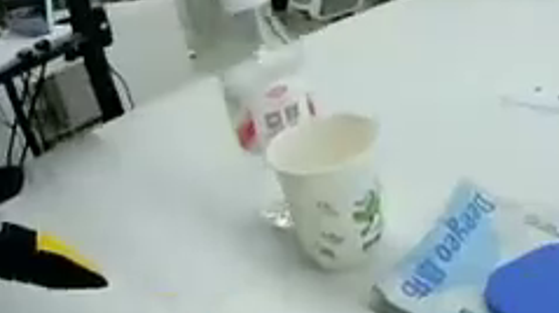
Q: Looking at the picture, what's the actual width of the paper cup located at (x=335, y=232)?
1. 0.052 meters
2. 0.021 meters
3. 0.033 meters
A: 1. 0.052 meters
Q: How long is the paper cup located at (x=335, y=232) in reality?
1. 0.057 meters
2. 0.160 meters
3. 0.270 meters
4. 0.095 meters
A: 4. 0.095 meters
